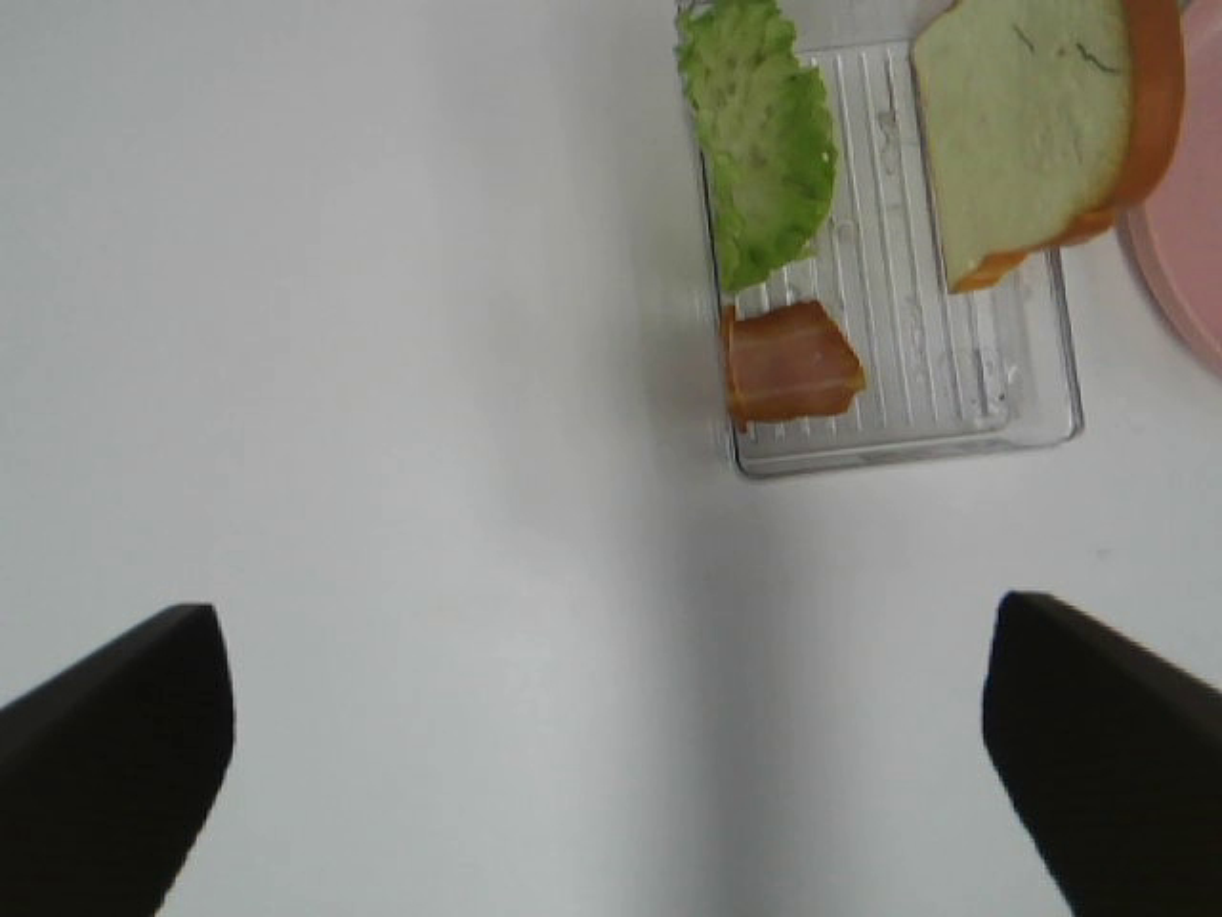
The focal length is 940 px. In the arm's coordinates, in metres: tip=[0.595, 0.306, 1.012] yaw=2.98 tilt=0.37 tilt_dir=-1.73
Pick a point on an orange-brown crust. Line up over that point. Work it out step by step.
Orange-brown crust: pixel (1156, 39)
Where the gripper would land: (593, 498)
Gap right in the picture ≈ 0.158 m
Gap up in the picture ≈ 0.145 m
Picture right, in the arm's axes = (cos(yaw), sin(yaw)) = (cos(2.98), sin(2.98)) = (-0.987, 0.161)
Picture up, in the arm's axes = (-sin(yaw), cos(yaw)) = (-0.161, -0.987)
Move = gap right × picture right + gap up × picture up = 0.158 × (-0.987, 0.161) + 0.145 × (-0.161, -0.987) = (-0.179, -0.118) m
New position = tip + move = (0.595, 0.306) + (-0.179, -0.118) = (0.416, 0.188) m
Length of the move = √((-0.179)² + (-0.118)²) = 0.214 m
Lined up to begin with (within 0.02 m)? 0.214 ≥ 0.02, so no
